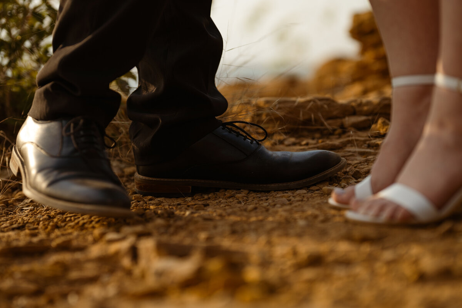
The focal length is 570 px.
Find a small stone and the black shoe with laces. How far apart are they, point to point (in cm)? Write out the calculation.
Small stone: at (357, 122), depth ≈ 105.4 cm
Black shoe with laces: at (235, 165), depth ≈ 74.7 cm
Difference in the image plane ≈ 23.9 cm
Depth difference = 105.4 - 74.7 = 30.7 cm
Distance = √(difference in the image plane² + depth difference²) = √(23.9² + 30.7²) = 38.9 cm
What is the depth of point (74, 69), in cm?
58.9
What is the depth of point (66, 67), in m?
0.59
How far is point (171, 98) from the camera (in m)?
0.71
